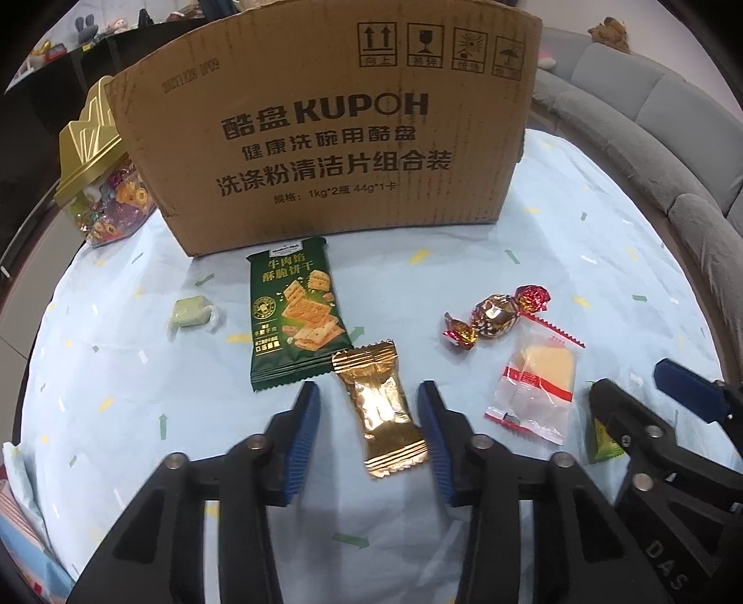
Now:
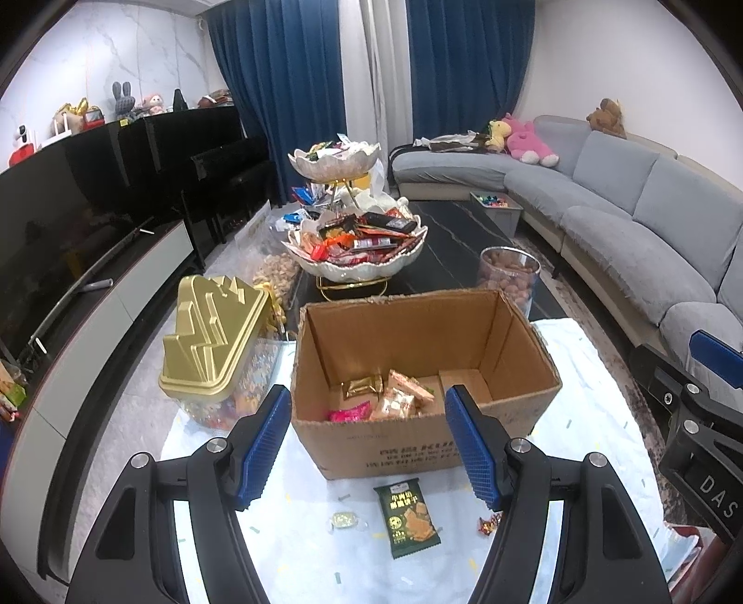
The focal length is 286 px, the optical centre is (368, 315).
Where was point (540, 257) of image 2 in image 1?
hidden
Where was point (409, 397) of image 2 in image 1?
hidden
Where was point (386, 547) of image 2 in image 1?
[245, 361]
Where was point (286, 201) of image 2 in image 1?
hidden
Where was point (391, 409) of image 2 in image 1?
hidden
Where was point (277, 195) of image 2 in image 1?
hidden
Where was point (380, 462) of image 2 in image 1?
[237, 172]
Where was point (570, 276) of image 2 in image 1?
hidden
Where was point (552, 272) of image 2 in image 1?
hidden
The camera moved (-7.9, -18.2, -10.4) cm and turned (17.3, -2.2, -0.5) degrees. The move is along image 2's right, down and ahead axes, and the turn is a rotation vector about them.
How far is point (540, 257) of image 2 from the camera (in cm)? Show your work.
In image 1: hidden, so can't triangulate
Depth by eye ≈ 140.8 cm
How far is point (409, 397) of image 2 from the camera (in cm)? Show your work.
In image 1: hidden, so can't triangulate
Depth by eye ≈ 32.9 cm
